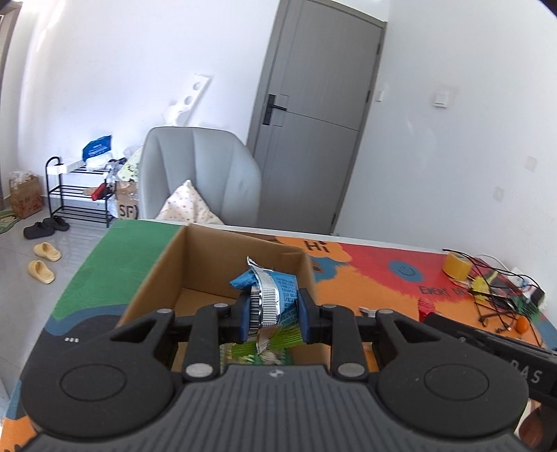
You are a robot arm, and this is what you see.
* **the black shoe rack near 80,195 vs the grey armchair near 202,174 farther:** black shoe rack
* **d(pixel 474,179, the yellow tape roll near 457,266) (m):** 0.60
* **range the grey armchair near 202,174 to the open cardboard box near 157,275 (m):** 0.74
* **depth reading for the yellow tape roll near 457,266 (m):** 0.54
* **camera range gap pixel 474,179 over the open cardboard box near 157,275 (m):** 0.64
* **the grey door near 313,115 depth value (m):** 1.79
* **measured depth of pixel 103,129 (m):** 1.56
